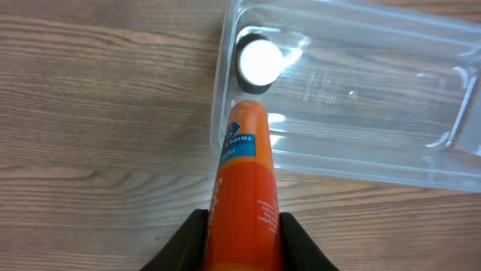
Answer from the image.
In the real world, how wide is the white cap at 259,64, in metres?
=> ~0.029m
